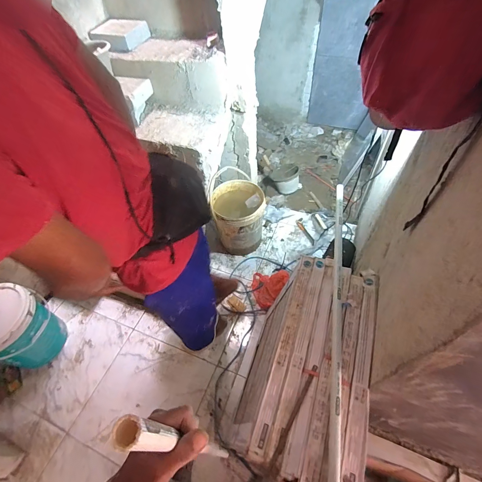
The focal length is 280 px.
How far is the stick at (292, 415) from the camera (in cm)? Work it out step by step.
Edge pixels: (313, 365), (270, 474)
True size ≈ 30.1 cm
Size in the image = √((313 − 270)² + (474 − 365)²) = 117 px
Distance from the camera = focal length × true size / size in the image = 280 × 30.1 / 117 = 72.0 cm
